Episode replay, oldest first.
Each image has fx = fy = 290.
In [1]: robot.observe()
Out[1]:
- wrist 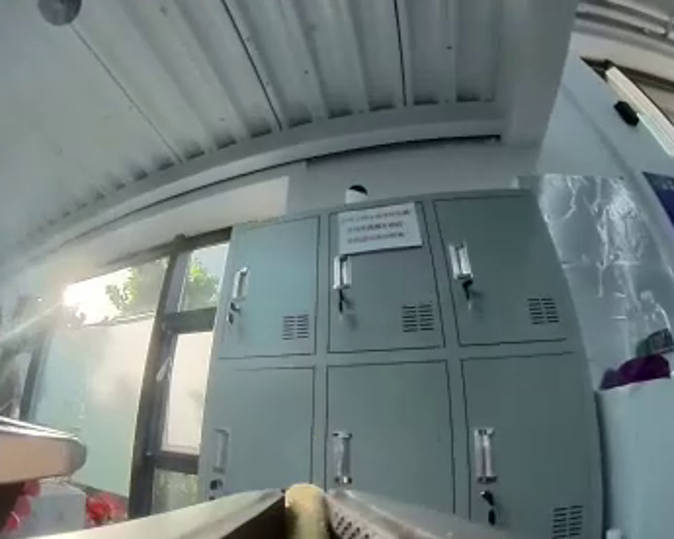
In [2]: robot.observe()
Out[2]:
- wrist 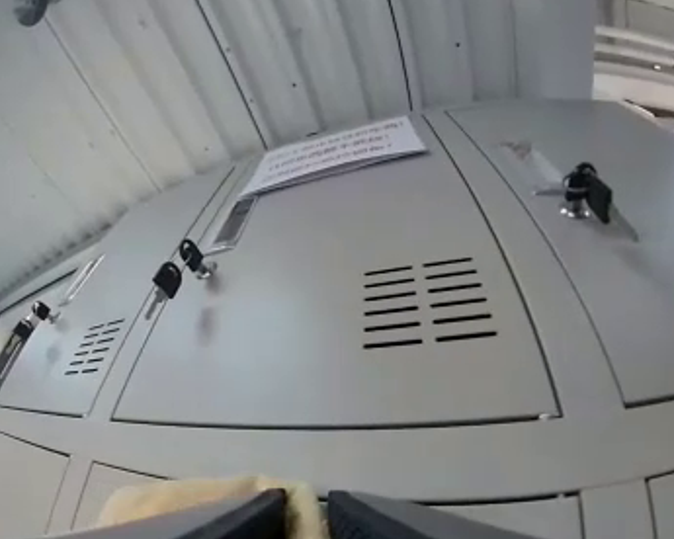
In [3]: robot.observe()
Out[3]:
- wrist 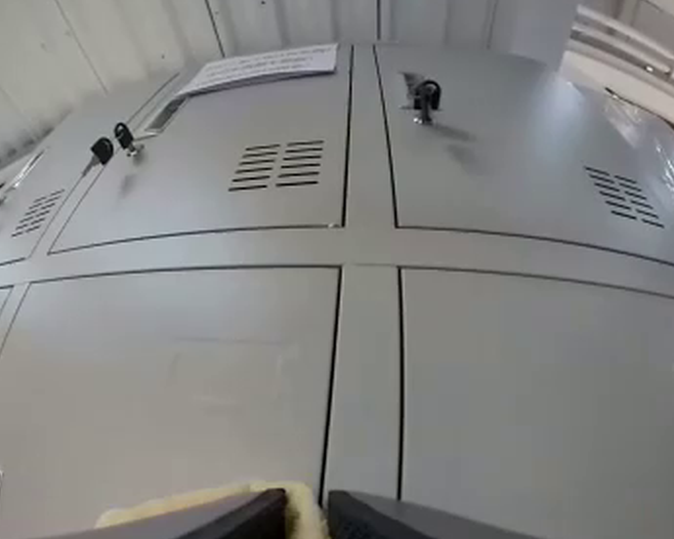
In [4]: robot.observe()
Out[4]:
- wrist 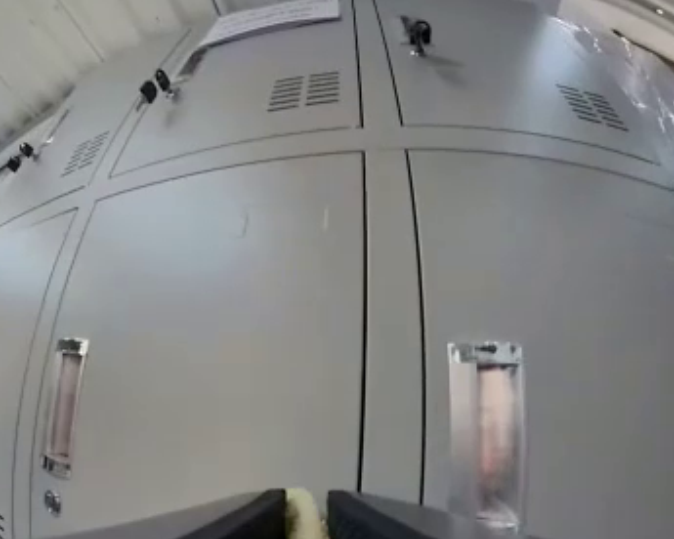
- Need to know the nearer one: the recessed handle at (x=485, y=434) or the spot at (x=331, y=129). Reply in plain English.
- The recessed handle at (x=485, y=434) is the nearer one.
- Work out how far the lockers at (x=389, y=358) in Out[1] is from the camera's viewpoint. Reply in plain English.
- The lockers at (x=389, y=358) in Out[1] sits about 61.4 centimeters away.
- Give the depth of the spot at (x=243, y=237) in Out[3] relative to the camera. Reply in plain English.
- It's roughly 17.8 centimeters from the lens.
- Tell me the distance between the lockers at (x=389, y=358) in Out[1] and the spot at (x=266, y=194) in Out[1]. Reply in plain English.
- It comes to 145.1 centimeters.
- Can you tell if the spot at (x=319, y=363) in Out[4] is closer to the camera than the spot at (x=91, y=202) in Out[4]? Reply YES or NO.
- YES.
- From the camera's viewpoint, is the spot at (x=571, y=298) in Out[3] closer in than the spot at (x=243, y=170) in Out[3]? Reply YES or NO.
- YES.
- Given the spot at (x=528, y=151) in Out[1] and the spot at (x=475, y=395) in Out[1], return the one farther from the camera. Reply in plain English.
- The spot at (x=528, y=151) in Out[1] is more distant.
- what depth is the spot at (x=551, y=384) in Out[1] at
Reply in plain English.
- The depth is 51.4 centimeters.
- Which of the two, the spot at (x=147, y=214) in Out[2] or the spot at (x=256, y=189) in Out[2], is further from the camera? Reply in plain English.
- The spot at (x=147, y=214) in Out[2] sits farther back.
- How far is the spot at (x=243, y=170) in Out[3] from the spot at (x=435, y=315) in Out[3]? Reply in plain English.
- Estimated: 17.7 centimeters.
